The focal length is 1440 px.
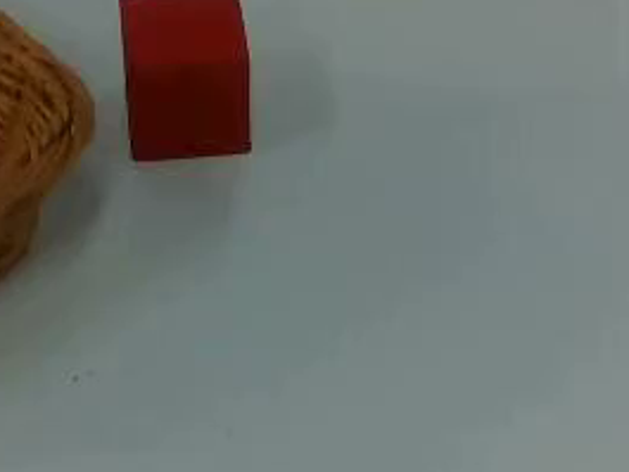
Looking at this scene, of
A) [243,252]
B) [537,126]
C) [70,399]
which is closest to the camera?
[70,399]

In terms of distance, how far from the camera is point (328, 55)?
0.639 metres

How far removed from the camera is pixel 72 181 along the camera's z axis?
1.897 ft

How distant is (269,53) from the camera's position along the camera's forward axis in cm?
64.0

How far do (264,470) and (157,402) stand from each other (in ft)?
0.157

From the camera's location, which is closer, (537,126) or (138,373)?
(138,373)

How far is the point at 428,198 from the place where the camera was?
1.889 ft

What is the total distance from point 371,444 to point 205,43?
17.3 cm

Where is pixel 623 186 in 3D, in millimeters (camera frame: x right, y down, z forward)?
(121, -19, 582)

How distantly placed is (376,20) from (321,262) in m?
0.153

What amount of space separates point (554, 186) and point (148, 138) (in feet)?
0.530

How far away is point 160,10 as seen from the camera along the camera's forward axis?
0.575m

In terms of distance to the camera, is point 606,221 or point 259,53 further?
point 259,53

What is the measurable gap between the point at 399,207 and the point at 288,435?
121 millimetres

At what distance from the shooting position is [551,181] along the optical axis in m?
0.584

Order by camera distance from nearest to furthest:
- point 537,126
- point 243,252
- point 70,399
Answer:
point 70,399
point 243,252
point 537,126

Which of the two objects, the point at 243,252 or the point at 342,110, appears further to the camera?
the point at 342,110

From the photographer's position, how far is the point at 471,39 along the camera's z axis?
2.130 feet

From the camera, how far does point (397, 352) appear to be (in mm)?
517

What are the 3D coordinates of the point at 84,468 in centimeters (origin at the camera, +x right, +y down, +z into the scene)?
(-7.7, 7.8, 47.7)

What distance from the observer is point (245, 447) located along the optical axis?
48.5cm

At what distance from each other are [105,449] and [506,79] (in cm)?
25.2

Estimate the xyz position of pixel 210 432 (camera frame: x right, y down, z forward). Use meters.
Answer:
(-0.035, 0.067, 0.489)
